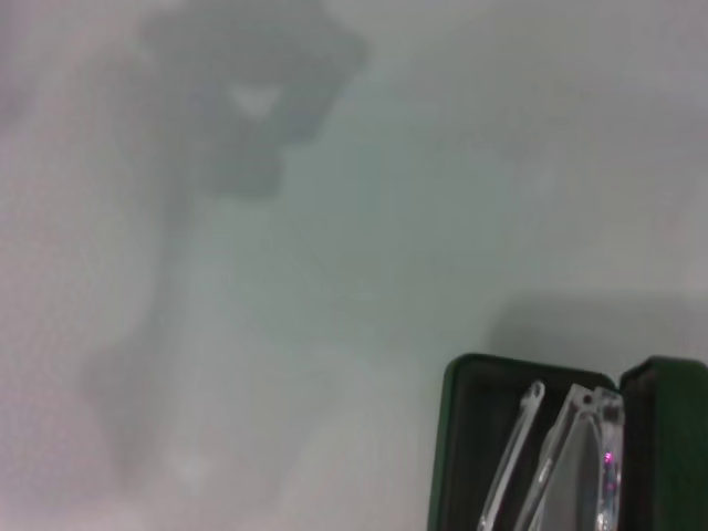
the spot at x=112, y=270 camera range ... 27.1 centimeters.
